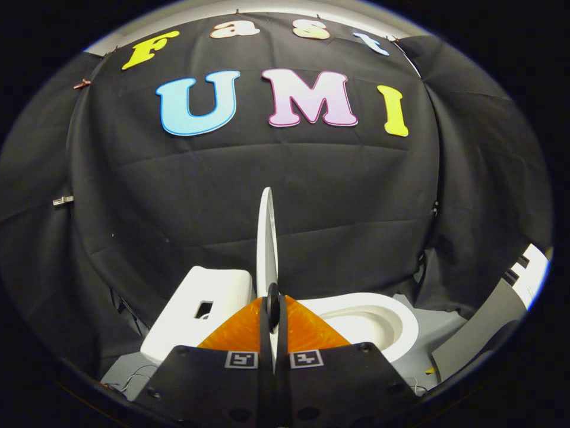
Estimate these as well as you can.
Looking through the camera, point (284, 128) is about 25.8 inches away.
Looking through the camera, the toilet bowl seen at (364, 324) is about 21.1 inches away.
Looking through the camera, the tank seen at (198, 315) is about 13.3 inches away.
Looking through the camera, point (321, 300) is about 21.7 inches away.
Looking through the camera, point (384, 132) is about 28.4 inches away.
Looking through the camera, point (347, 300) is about 21.6 inches away.
